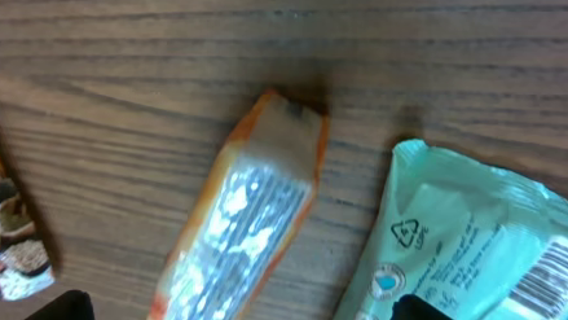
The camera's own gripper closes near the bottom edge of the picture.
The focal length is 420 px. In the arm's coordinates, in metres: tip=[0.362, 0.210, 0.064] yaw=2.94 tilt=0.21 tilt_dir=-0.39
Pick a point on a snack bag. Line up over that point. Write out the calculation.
Snack bag: pixel (251, 209)
Where the gripper would land: (260, 264)
Error right in the image ≈ -0.003 m
Error up in the image ≈ 0.018 m
Image right, in the arm's axes = (cos(yaw), sin(yaw)) = (cos(2.94), sin(2.94)) = (-0.980, 0.200)
Image up, in the arm's axes = (-sin(yaw), cos(yaw)) = (-0.200, -0.980)
Move = error right × image right + error up × image up = -0.003 × (-0.980, 0.200) + 0.018 × (-0.200, -0.980) = (-0.001, -0.018) m
New position = tip + move = (0.362, 0.210) + (-0.001, -0.018) = (0.361, 0.192) m
Length of the move = √((-0.001)² + (-0.018)²) = 0.018 m
Lined up before the move (within 0.02 m)? 0.018 < 0.02, so yes
